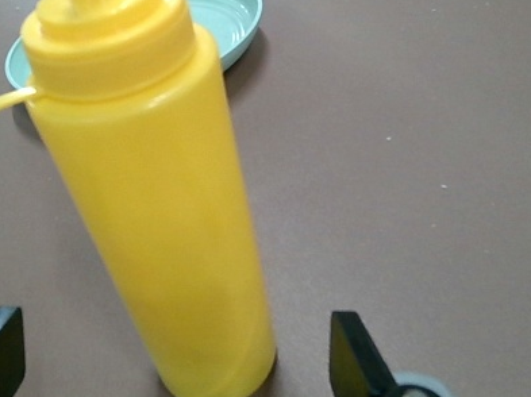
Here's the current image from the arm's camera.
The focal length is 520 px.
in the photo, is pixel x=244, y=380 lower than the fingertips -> yes
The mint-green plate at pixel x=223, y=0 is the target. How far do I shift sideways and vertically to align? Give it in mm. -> 19 mm right and 136 mm up
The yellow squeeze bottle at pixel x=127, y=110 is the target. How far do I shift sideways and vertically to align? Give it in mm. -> 8 mm left and 70 mm up
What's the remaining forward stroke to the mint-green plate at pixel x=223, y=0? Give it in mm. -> approx. 284 mm
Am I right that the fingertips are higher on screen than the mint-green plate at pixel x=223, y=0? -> no
